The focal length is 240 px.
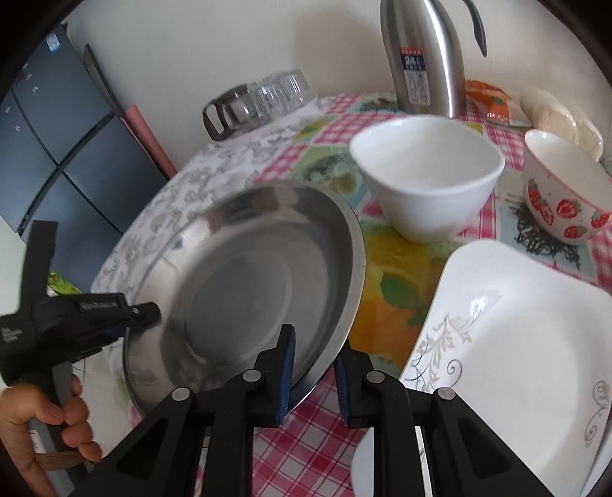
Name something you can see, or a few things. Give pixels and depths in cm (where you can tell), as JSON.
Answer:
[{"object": "white bowl", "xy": [428, 172], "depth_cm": 19.1}, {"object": "steel thermos", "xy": [425, 57]}, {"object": "round steel plate", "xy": [249, 287], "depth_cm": 18.6}, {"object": "white square plate", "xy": [516, 344]}, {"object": "glass jug", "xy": [230, 111]}, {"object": "pink checked cloth", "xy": [306, 451], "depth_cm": 11.0}]

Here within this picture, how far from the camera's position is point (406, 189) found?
4.57 inches

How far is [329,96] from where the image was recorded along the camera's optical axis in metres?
0.452

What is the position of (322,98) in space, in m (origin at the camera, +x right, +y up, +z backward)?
(0.028, 0.404, -0.448)

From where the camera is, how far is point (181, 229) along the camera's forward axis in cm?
23.0

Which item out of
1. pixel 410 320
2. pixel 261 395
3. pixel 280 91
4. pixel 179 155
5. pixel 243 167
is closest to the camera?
pixel 261 395

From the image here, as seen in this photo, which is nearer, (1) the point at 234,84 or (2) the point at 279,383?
(2) the point at 279,383

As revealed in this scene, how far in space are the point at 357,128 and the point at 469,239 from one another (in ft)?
0.789

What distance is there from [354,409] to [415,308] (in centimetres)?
9.6

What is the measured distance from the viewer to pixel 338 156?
0.268 m

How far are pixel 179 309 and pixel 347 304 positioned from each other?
177 mm

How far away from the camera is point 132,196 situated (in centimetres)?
99.3

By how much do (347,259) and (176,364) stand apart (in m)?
0.163

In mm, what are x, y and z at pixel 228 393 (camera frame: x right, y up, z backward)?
(-27, -40, -65)

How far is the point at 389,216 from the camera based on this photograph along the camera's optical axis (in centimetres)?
16.3

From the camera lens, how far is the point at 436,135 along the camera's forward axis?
161 millimetres

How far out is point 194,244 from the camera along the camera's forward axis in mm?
231

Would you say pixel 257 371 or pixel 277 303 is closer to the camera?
pixel 257 371
